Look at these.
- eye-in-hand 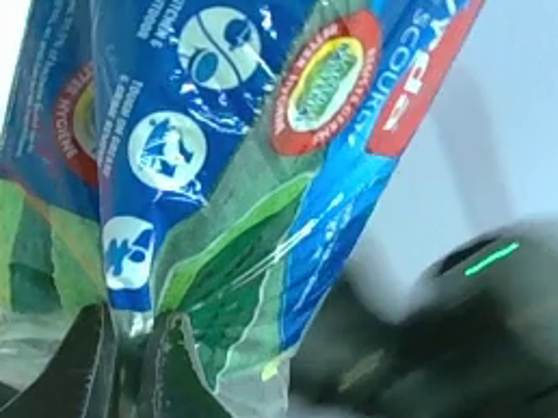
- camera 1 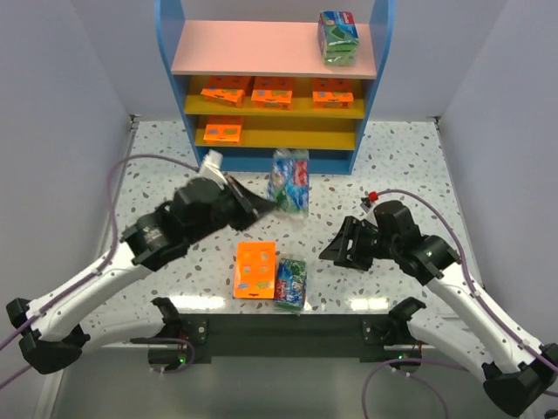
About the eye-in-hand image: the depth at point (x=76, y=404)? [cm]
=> 9.8 cm
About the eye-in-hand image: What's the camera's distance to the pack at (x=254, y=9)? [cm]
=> 12.9 cm
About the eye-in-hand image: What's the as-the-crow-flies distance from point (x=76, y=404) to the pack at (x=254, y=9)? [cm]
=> 6.5 cm
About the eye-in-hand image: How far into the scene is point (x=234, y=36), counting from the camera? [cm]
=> 12.9 cm
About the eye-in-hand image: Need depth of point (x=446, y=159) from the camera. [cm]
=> 73.7 cm
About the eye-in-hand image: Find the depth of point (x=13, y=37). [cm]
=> 54.6 cm
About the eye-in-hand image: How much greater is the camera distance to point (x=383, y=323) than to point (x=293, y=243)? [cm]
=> 19.4 cm
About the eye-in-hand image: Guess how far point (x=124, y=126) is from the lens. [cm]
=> 13.0 cm
